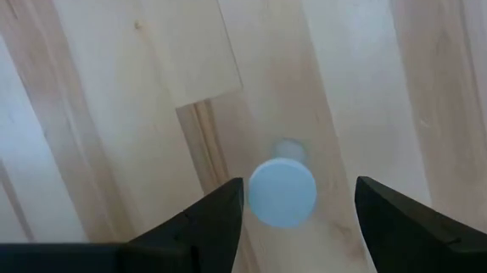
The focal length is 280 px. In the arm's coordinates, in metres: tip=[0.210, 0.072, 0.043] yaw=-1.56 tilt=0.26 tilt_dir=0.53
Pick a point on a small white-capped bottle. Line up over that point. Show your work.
Small white-capped bottle: at (282, 192)
Spot straight below the gripper: (302, 187)
Offset right in the image ≈ -0.008 m
Offset up in the image ≈ -0.001 m
Image right, in the arm's axes = (cos(yaw), sin(yaw)) = (cos(-1.56), sin(-1.56)) = (0.011, -1.000)
Image up, in the arm's axes = (-sin(yaw), cos(yaw)) = (1.000, 0.011)
Move = offset right × image right + offset up × image up = -0.008 × (0.011, -1.000) + (-0.001) × (1.000, 0.011) = (-0.001, 0.008) m
Goal = tip + move = (0.210, 0.072) + (-0.001, 0.008) = (0.209, 0.080) m
Distance to move = √((-0.001)² + 0.008²) = 0.008 m
Already lined up (within 0.02 m)? 0.008 < 0.02, so yes
